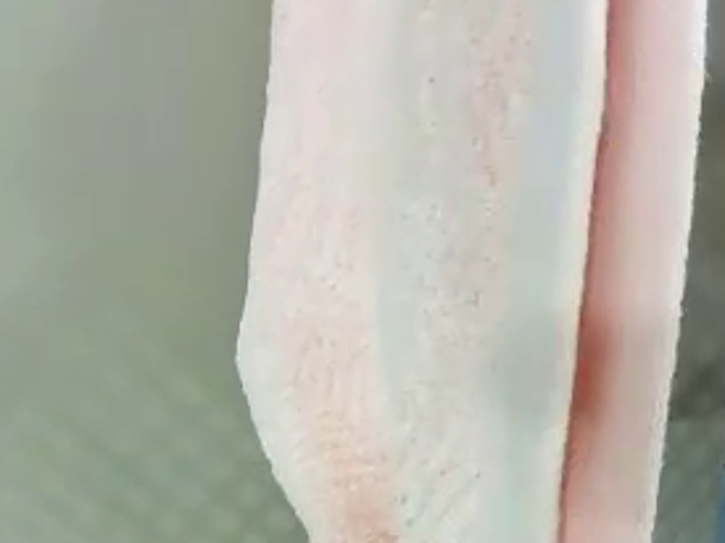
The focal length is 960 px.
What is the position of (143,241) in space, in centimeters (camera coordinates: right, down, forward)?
(-11.9, -1.8, 50.9)

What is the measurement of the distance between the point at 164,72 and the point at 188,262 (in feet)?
0.342

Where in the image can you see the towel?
(467, 249)

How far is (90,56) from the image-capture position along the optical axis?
496 mm

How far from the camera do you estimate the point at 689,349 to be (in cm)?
57.4

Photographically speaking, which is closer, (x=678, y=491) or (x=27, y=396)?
(x=27, y=396)

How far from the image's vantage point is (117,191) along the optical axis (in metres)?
0.504

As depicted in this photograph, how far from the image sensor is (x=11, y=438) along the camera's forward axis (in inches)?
19.84

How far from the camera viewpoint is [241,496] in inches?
20.80

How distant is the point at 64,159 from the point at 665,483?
1.363 feet

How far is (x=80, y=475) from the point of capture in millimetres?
512

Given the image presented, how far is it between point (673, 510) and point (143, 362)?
34.7cm

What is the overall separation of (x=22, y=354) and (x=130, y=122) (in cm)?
13.8

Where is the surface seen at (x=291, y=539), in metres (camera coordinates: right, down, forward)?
(-0.043, 0.154, 0.535)

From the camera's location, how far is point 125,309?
1.673ft

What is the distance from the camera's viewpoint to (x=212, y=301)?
51.8cm
